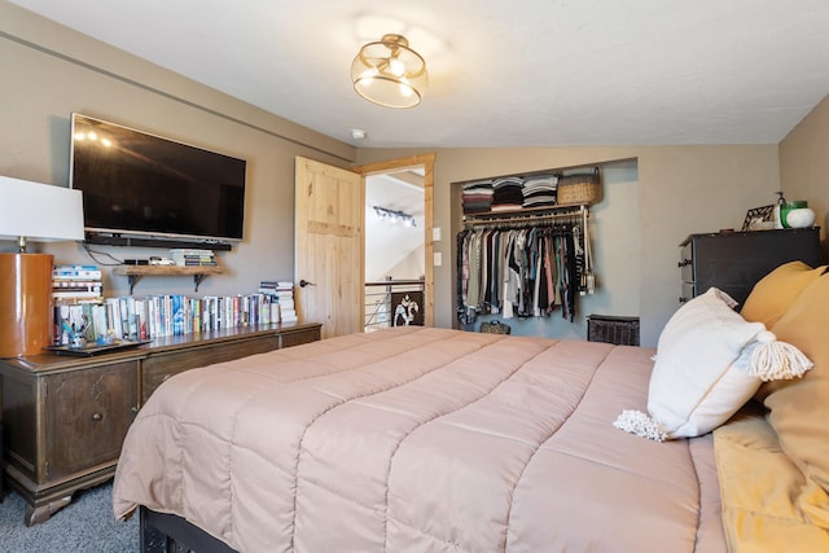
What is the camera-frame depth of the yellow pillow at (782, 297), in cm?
121.1
